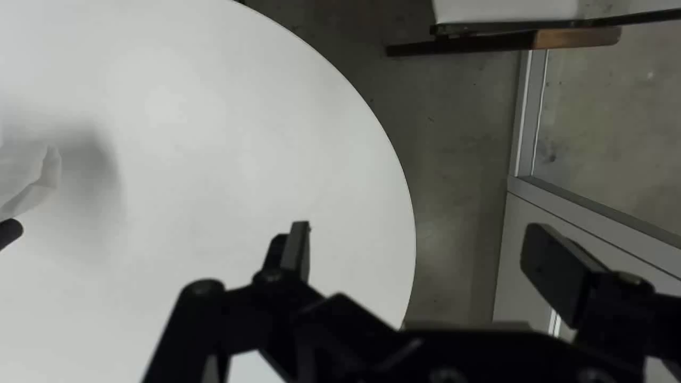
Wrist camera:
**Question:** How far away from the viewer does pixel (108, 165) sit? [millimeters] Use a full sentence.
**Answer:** The distance from the camera to pixel (108, 165) is 570 mm.

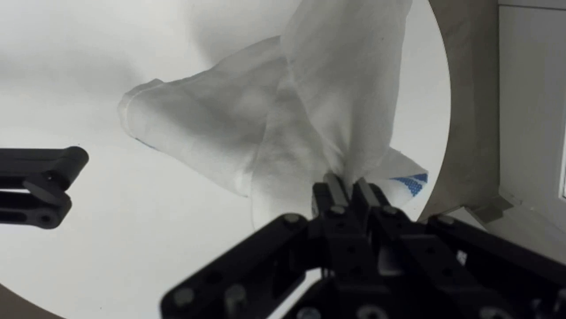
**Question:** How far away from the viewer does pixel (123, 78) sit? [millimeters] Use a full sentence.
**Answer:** The distance from the camera to pixel (123, 78) is 480 mm.

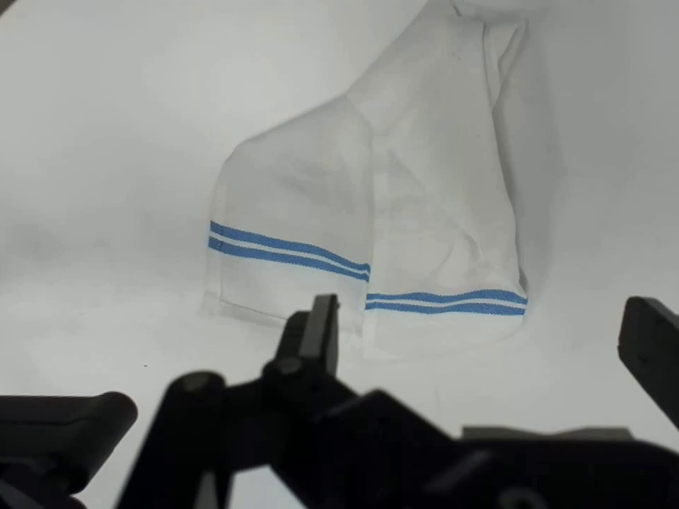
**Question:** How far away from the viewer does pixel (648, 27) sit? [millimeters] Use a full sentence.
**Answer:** The distance from the camera to pixel (648, 27) is 356 mm.

